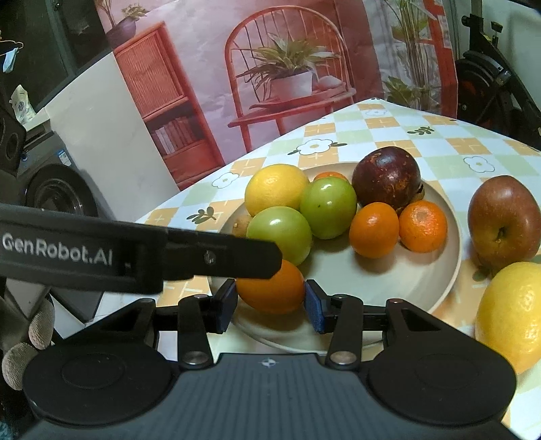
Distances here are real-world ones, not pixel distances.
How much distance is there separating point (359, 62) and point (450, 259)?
2.751ft

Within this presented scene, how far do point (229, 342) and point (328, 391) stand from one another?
0.135 m

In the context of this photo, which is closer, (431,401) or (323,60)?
(431,401)

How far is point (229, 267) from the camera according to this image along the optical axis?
99 millimetres

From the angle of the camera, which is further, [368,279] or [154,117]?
[154,117]

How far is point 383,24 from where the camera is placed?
0.605m

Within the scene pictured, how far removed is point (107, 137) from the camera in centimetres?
101.8

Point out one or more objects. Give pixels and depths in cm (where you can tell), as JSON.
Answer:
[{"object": "plate", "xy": [453, 257], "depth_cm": 12.9}, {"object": "red apple", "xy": [504, 223]}, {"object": "lemon", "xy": [511, 311]}, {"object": "bench", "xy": [389, 135], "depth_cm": 32.7}]

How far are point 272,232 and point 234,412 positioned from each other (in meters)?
0.135

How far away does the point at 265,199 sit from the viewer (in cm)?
20.4

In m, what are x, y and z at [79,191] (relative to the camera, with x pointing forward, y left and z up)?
(1.018, 0.973, 0.163)

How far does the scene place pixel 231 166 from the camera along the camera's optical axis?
39.5 centimetres

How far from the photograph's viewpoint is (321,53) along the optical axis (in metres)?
0.681

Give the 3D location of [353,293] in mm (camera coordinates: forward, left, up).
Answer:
(158, -57, -47)

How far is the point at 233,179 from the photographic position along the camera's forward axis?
355 millimetres

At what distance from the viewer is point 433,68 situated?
0.687 metres

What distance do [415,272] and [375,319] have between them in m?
0.090

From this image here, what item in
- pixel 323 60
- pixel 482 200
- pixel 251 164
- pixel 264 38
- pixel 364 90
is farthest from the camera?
pixel 364 90
